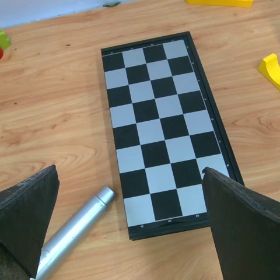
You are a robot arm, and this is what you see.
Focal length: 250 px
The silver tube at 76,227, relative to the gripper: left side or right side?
left

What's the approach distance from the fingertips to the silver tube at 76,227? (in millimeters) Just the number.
41

